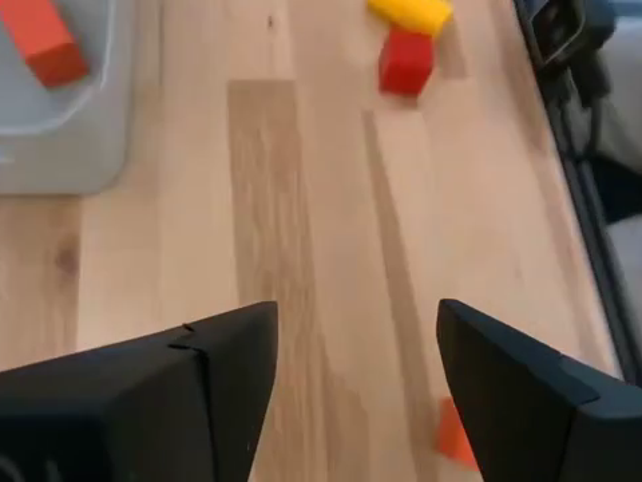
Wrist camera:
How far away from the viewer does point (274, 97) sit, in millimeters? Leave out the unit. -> 299
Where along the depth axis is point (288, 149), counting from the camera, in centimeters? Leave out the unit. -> 28.8
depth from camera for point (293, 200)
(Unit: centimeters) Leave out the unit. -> 27.8
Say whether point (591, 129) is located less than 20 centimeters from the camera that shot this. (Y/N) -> N
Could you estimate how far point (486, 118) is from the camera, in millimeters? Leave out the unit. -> 320
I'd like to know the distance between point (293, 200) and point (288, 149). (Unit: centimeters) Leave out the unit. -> 3.7
